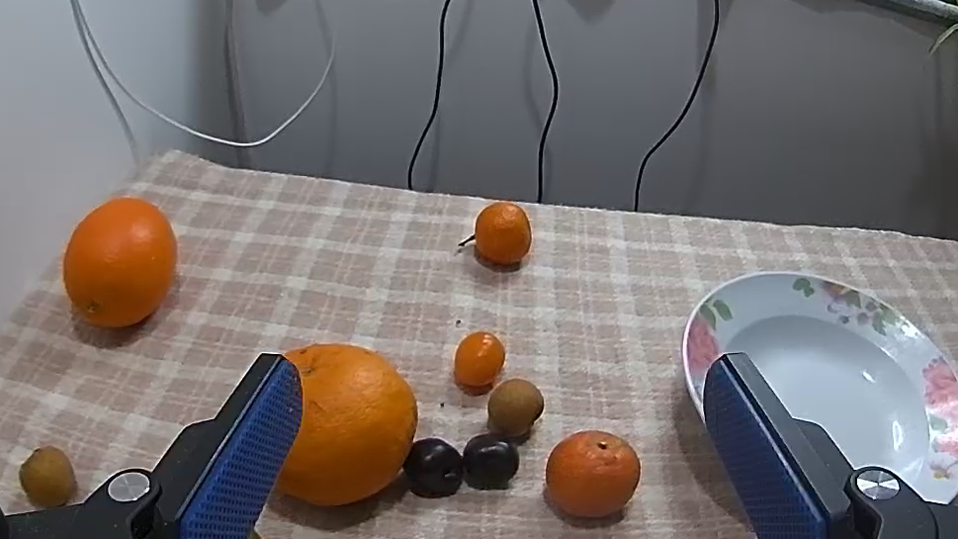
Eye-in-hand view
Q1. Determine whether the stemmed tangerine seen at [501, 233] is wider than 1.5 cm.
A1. Yep

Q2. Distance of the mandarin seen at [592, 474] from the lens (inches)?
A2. 8.7 in

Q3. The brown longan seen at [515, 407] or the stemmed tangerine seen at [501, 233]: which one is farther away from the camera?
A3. The stemmed tangerine

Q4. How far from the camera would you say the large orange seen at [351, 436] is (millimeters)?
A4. 204 mm

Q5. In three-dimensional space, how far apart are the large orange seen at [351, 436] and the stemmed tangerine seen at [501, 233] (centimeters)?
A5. 18.0 cm

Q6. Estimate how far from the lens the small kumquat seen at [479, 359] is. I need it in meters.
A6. 0.286 m

